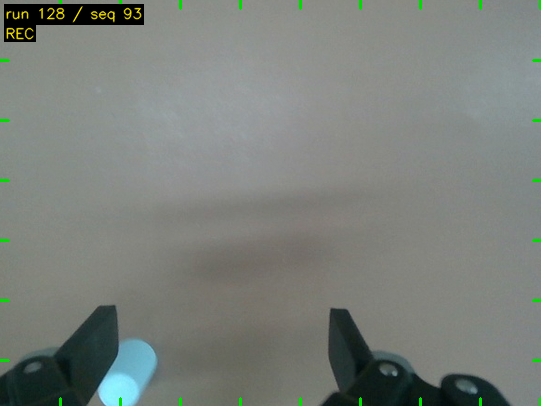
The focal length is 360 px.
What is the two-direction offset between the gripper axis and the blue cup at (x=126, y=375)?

15 centimetres to the left, 22 centimetres down

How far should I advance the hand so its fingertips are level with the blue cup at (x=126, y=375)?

roughly 28 centimetres

